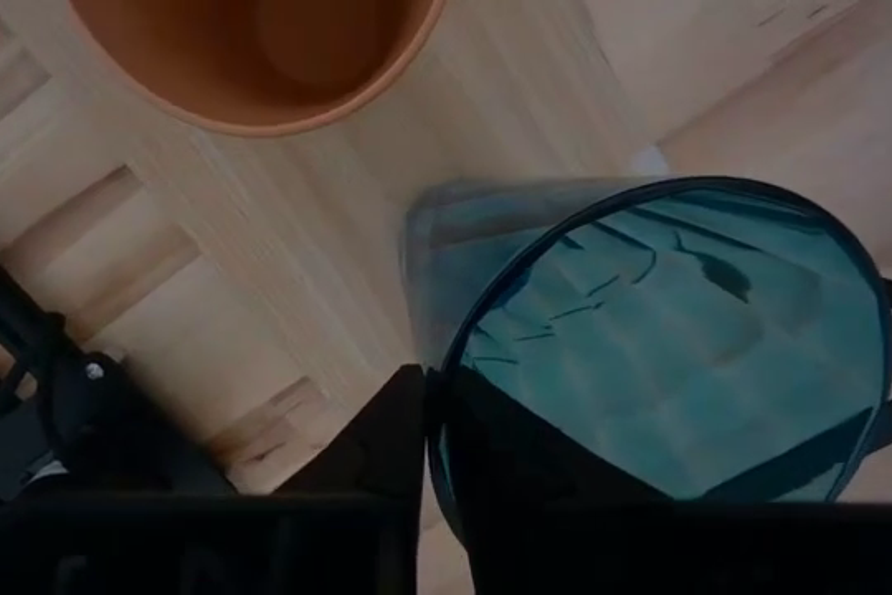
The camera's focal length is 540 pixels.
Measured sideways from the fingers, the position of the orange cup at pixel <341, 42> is 0.030 meters left.
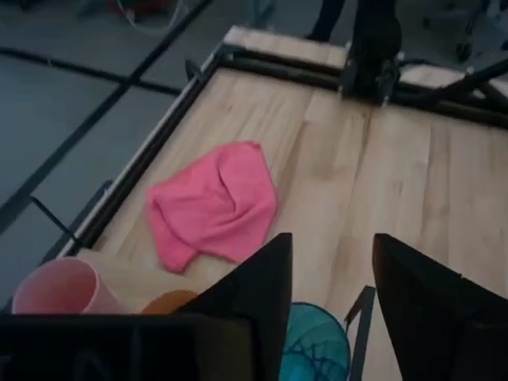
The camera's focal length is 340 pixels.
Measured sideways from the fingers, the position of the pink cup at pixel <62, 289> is 0.299 meters left.
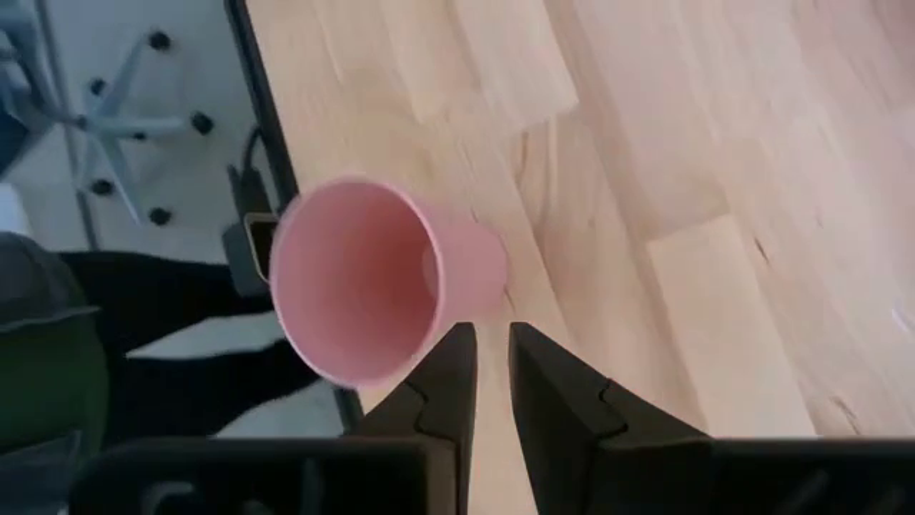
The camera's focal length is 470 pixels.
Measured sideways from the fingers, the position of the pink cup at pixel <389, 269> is 0.046 meters left.
